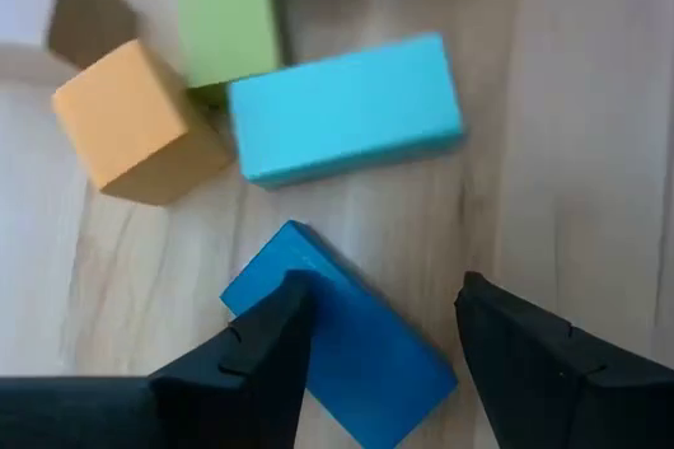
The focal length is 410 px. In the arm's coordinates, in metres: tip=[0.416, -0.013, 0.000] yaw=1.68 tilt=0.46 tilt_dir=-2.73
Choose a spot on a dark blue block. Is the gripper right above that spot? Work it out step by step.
Dark blue block: at (360, 354)
Spot straight below the gripper: (382, 296)
Error right in the image ≈ -0.004 m
Error up in the image ≈ -0.012 m
Image right, in the arm's axes = (cos(yaw), sin(yaw)) = (cos(1.68), sin(1.68)) = (-0.109, 0.994)
Image up, in the arm's axes = (-sin(yaw), cos(yaw)) = (-0.994, -0.109)
Move = error right · image right + error up · image up = -0.004 · (-0.109, 0.994) + (-0.012) · (-0.994, -0.109) = (0.012, -0.003) m
New position = tip + move = (0.416, -0.013) + (0.012, -0.003) = (0.428, -0.016) m
Distance to move = √(0.012² + (-0.003)²) = 0.012 m
Lined up (within 0.02 m)? 0.012 < 0.02, so yes
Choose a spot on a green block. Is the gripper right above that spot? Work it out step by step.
Green block: at (229, 37)
Spot straight below the gripper: (382, 296)
Error right in the image ≈ -0.034 m
Error up in the image ≈ 0.062 m
Image right, in the arm's axes = (cos(yaw), sin(yaw)) = (cos(1.68), sin(1.68)) = (-0.109, 0.994)
Image up, in the arm's axes = (-sin(yaw), cos(yaw)) = (-0.994, -0.109)
Move = error right · image right + error up · image up = -0.034 · (-0.109, 0.994) + 0.062 · (-0.994, -0.109) = (-0.058, -0.041) m
New position = tip + move = (0.416, -0.013) + (-0.058, -0.041) = (0.358, -0.054) m
Distance to move = √((-0.058)² + (-0.041)²) = 0.071 m
Lined up (within 0.02 m)? 0.071 ≥ 0.02, so no
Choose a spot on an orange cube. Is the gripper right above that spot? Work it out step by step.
Orange cube: at (137, 125)
Spot straight below the gripper: (382, 296)
Error right in the image ≈ -0.051 m
Error up in the image ≈ 0.039 m
Image right, in the arm's axes = (cos(yaw), sin(yaw)) = (cos(1.68), sin(1.68)) = (-0.109, 0.994)
Image up, in the arm's axes = (-sin(yaw), cos(yaw)) = (-0.994, -0.109)
Move = error right · image right + error up · image up = -0.051 · (-0.109, 0.994) + 0.039 · (-0.994, -0.109) = (-0.033, -0.055) m
New position = tip + move = (0.416, -0.013) + (-0.033, -0.055) = (0.383, -0.068) m
Distance to move = √((-0.033)² + (-0.055)²) = 0.064 m
Lined up (within 0.02 m)? 0.064 ≥ 0.02, so no
